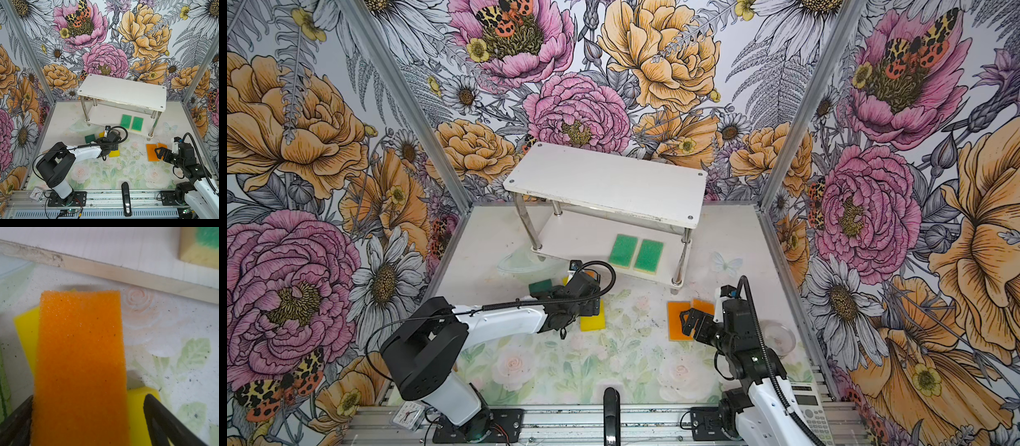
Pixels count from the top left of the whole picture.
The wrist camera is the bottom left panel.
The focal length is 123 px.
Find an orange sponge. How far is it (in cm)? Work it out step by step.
Pixel: (80, 359)
Endpoints: (36, 368), (125, 368)
Apparent size = 125 − 36 = 89 px
True size ≈ 6.6 cm
Depth = focal length × true size ÷ apparent size = 123 × 6.6 ÷ 89 = 9.1 cm
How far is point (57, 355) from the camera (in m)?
0.092
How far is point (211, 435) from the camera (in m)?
0.127
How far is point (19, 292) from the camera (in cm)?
16.0
